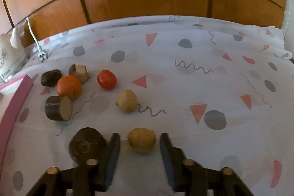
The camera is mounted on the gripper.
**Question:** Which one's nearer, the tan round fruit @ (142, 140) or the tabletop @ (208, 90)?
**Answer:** tan round fruit

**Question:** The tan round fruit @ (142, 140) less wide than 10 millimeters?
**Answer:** no

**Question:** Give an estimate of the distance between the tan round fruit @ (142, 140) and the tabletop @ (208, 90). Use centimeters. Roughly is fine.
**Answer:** 12

